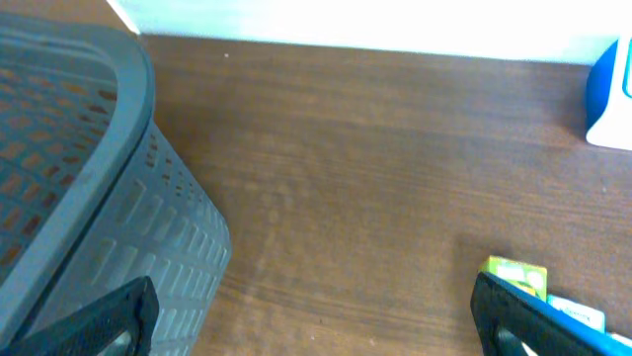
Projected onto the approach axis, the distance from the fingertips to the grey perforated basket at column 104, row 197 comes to 6cm.
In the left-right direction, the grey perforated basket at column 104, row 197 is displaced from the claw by 10cm to the left.
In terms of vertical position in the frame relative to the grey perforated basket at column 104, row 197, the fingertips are further down.
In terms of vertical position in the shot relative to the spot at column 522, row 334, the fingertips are further up.
